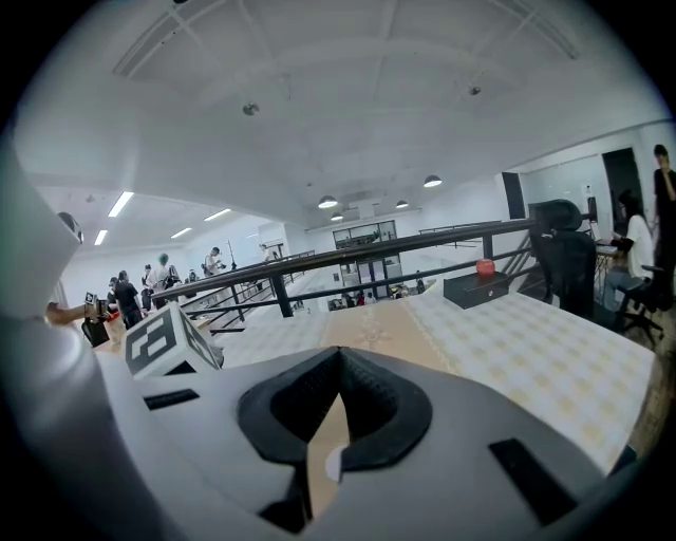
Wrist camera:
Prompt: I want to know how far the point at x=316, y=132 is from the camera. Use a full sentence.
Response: The point at x=316, y=132 is at a depth of 2.737 m.

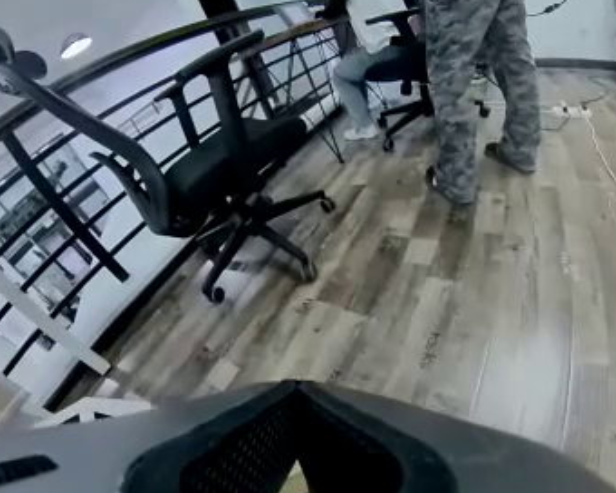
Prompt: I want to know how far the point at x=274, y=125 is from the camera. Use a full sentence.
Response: The point at x=274, y=125 is at a depth of 0.795 m.

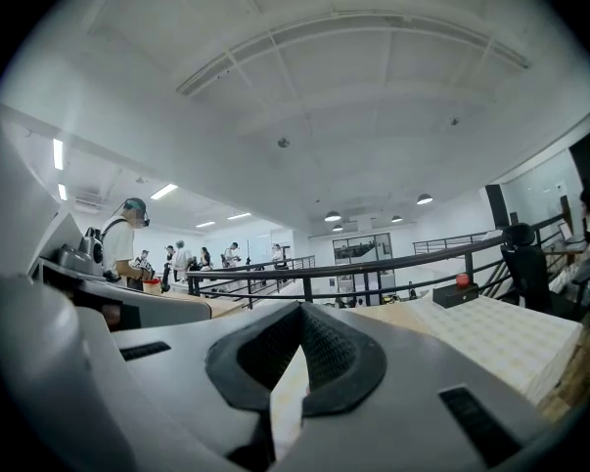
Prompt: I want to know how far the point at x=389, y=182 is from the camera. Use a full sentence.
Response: The point at x=389, y=182 is at a depth of 4.433 m.

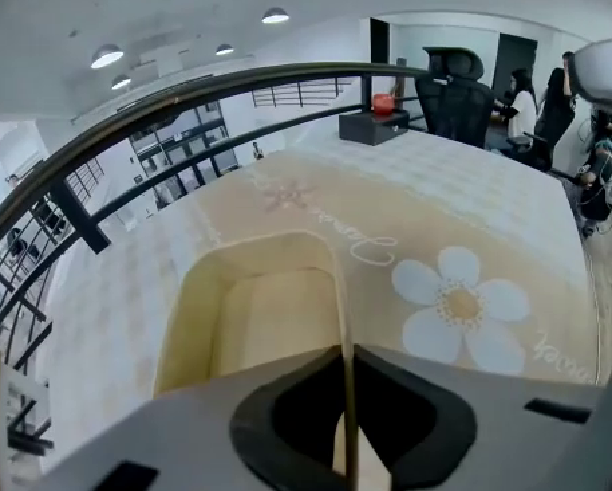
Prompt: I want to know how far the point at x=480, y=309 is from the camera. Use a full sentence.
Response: The point at x=480, y=309 is at a depth of 0.168 m.

